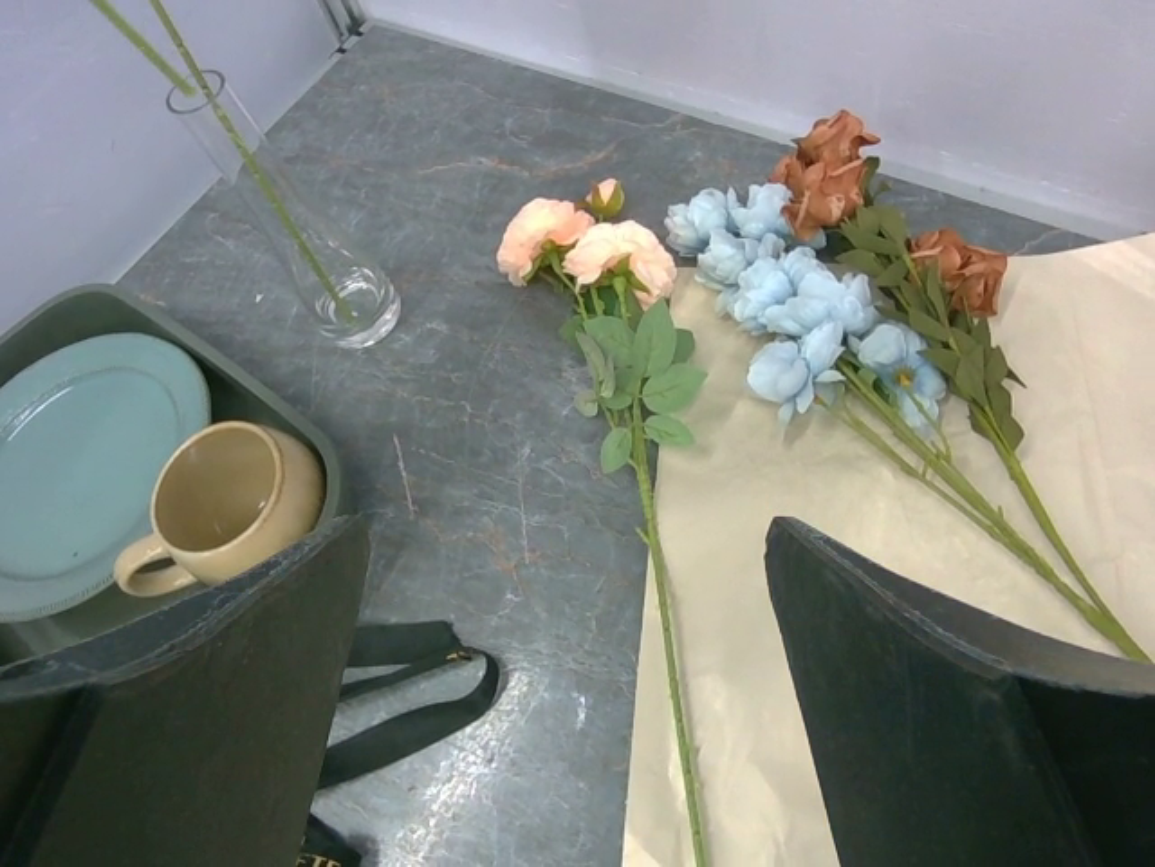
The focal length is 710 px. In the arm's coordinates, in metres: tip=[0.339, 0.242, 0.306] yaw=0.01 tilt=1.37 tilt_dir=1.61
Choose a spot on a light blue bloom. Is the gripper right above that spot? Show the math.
Light blue bloom: pixel (692, 221)
Spot straight below the gripper: (660, 713)
Gap right in the picture ≈ 0.048 m
Gap up in the picture ≈ 0.320 m
Picture right, in the arm's axes = (cos(yaw), sin(yaw)) = (cos(0.01), sin(0.01)) = (1.000, 0.010)
Picture up, in the arm's axes = (-sin(yaw), cos(yaw)) = (-0.010, 1.000)
Move = gap right * picture right + gap up * picture up = 0.048 * (1.000, 0.010) + 0.320 * (-0.010, 1.000) = (0.045, 0.320) m
Target = tip + move = (0.339, 0.242) + (0.045, 0.320) = (0.384, 0.562) m
Distance to move = sqrt(0.045^2 + 0.320^2) = 0.323 m
Lined up (within 0.02 m)? 0.323 >= 0.02, so no
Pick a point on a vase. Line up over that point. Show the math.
Vase: pixel (343, 288)
Spot straight below the gripper: (660, 713)
Gap right in the picture ≈ -0.218 m
Gap up in the picture ≈ 0.308 m
Picture right, in the arm's axes = (cos(yaw), sin(yaw)) = (cos(0.01), sin(0.01)) = (1.000, 0.010)
Picture up, in the arm's axes = (-sin(yaw), cos(yaw)) = (-0.010, 1.000)
Move = gap right * picture right + gap up * picture up = -0.218 * (1.000, 0.010) + 0.308 * (-0.010, 1.000) = (-0.221, 0.306) m
Target = tip + move = (0.339, 0.242) + (-0.221, 0.306) = (0.118, 0.548) m
Distance to move = sqrt((-0.221)^2 + 0.306^2) = 0.377 m
Lined up already (within 0.02 m)? 0.377 >= 0.02, so no
